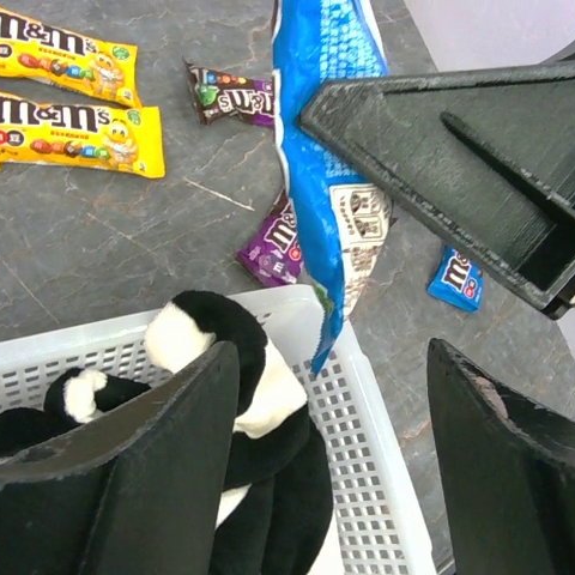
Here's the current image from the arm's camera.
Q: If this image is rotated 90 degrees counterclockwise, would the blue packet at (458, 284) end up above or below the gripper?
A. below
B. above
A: B.
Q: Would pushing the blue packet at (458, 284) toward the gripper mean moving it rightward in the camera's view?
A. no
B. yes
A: A.
